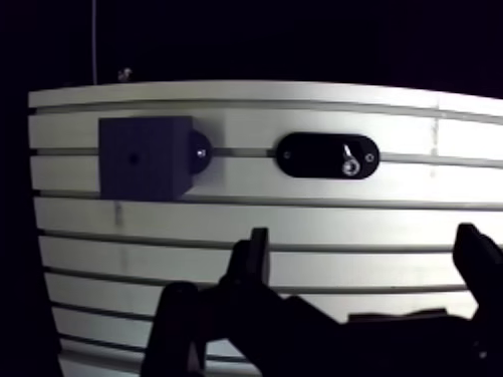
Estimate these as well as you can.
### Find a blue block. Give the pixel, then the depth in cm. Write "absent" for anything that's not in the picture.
[144, 156], 31.9 cm

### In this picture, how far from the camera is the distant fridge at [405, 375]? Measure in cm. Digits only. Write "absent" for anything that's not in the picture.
absent

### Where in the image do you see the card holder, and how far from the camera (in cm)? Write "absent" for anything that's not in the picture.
absent

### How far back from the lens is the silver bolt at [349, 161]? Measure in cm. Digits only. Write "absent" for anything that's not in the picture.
37.8

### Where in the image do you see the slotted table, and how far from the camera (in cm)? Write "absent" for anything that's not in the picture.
[374, 226], 40.6 cm

